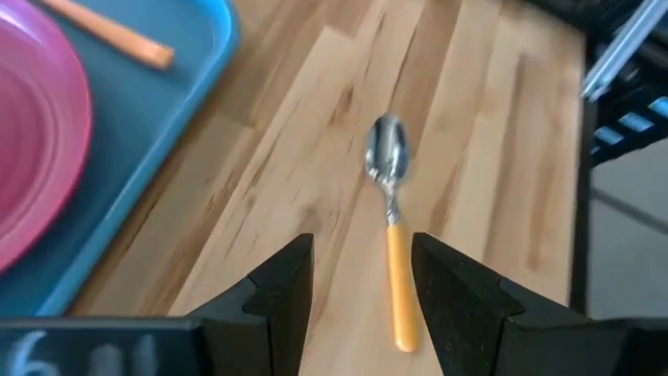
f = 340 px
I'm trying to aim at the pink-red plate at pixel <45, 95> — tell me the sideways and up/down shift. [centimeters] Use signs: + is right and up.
-21.6, 3.8
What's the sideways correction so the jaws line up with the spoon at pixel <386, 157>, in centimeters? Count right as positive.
3.3
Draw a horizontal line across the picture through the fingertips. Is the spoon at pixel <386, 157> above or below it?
above
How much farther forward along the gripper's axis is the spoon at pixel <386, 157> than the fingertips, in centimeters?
19.2
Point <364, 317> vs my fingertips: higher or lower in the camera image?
lower
